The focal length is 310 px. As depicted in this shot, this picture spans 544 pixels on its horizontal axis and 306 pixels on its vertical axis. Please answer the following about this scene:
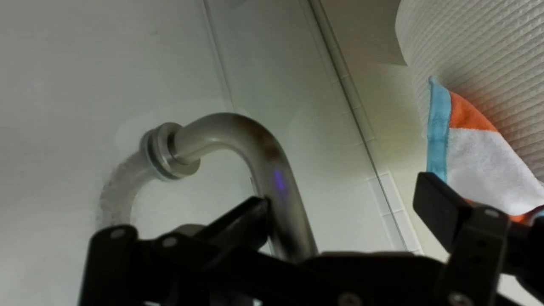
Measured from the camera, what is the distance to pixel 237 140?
0.496ft

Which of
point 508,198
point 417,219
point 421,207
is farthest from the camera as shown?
point 417,219

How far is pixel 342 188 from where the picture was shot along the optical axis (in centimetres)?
87.9

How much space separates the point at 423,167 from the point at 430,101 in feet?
1.790

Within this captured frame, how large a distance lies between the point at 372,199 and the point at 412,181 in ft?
0.403

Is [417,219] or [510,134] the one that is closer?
[510,134]

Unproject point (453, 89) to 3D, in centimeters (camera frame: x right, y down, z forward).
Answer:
(23.9, -8.5, 41.5)

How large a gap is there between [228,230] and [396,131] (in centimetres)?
88.8

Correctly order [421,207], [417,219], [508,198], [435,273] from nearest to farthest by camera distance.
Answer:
1. [435,273]
2. [421,207]
3. [508,198]
4. [417,219]

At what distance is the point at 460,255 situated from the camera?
88mm

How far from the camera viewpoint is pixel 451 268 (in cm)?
8.0

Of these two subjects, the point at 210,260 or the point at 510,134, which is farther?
the point at 510,134

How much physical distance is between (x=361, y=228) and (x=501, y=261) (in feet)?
2.722

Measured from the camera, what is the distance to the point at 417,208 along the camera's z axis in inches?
6.22

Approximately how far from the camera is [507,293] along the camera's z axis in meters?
0.753

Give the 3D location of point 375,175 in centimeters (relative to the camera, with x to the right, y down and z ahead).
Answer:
(31.0, 6.5, 94.8)

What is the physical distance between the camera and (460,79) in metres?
0.403

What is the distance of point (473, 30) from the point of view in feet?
1.241

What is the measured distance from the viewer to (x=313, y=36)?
1.007 metres

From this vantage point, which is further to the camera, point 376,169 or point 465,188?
point 376,169

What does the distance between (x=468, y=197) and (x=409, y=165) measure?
53.2 cm

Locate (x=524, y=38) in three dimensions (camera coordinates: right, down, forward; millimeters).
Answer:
(270, -125, 336)

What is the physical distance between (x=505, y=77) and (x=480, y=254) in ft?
1.170
